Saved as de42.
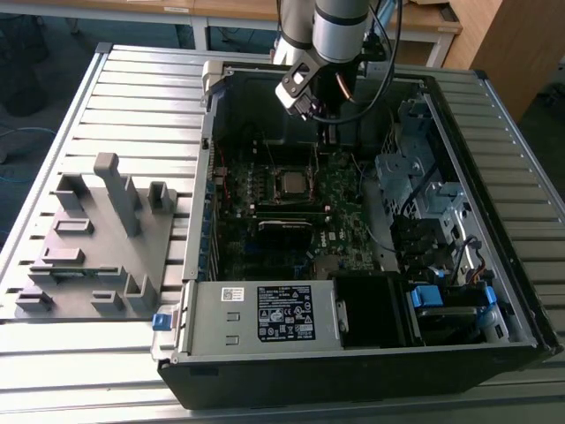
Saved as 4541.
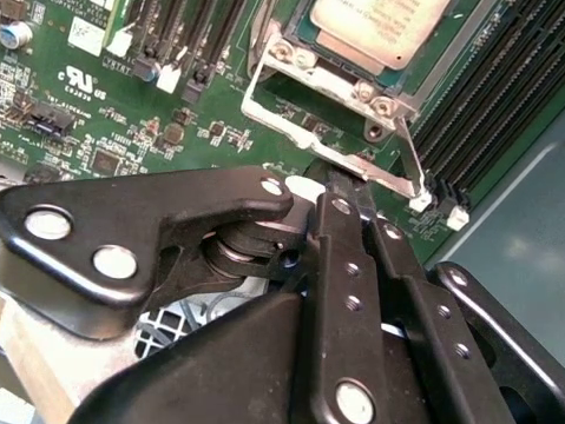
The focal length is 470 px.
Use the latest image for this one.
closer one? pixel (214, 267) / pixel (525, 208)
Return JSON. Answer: {"answer": "pixel (214, 267)"}
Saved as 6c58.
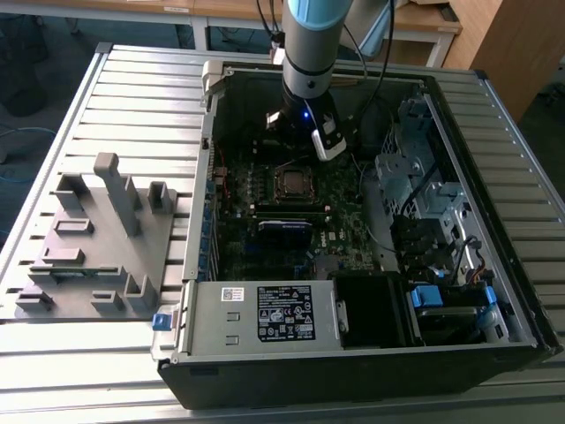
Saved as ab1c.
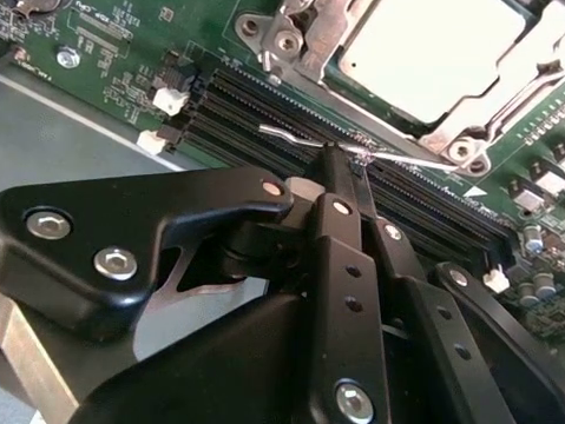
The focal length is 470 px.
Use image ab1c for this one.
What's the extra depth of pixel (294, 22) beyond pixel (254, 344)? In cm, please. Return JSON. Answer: {"answer_cm": 6.6}
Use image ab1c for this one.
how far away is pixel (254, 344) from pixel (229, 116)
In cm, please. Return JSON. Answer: {"answer_cm": 11.2}
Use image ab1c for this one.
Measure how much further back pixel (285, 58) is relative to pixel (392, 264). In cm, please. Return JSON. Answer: {"answer_cm": 3.8}
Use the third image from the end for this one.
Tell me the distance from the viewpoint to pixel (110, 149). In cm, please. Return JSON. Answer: {"answer_cm": 21.6}
